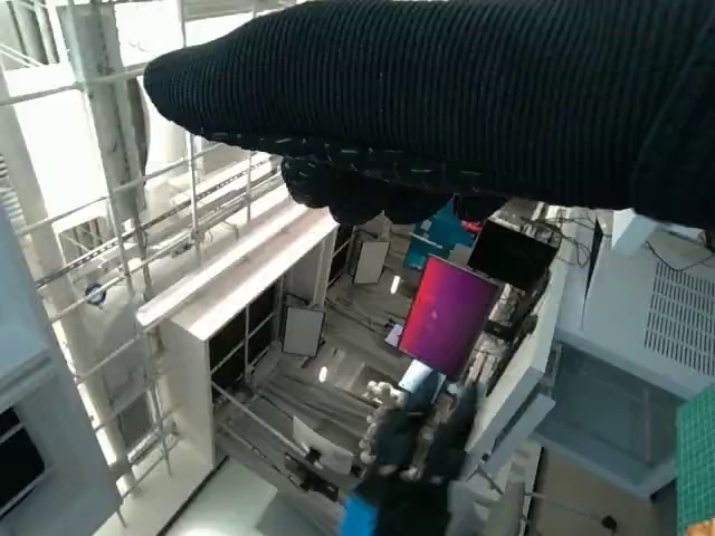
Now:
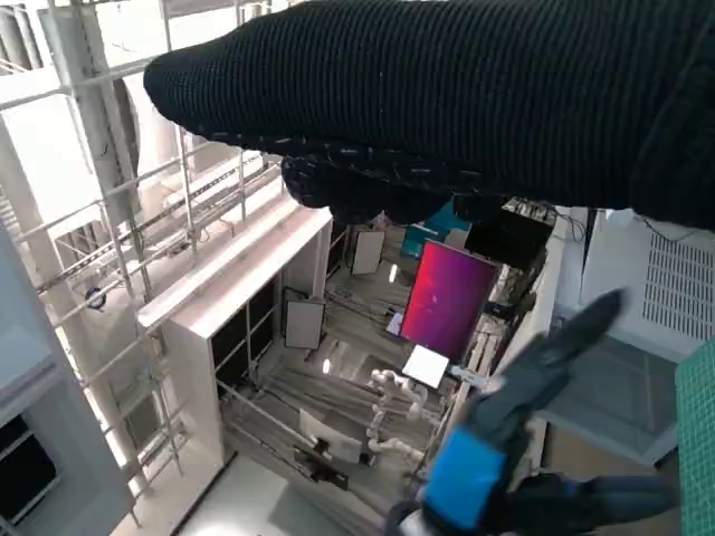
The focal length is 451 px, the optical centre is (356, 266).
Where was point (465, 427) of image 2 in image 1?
moved
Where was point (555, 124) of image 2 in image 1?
on the gripper
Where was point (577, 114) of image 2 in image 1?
on the gripper
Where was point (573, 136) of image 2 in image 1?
on the gripper
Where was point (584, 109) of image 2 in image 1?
on the gripper
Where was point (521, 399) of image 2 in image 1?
moved
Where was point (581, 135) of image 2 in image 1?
on the gripper
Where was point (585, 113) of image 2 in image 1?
on the gripper
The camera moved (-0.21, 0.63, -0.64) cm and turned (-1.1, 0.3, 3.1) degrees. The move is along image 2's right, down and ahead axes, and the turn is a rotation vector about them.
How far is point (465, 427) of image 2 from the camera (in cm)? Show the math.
Same point in image 1: it moved, so can't triangulate
Estimated depth: about 22.7 cm
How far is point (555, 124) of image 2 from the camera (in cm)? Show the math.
Same point in image 1: it moves with the camera, so can't triangulate
Estimated depth: about 7.0 cm
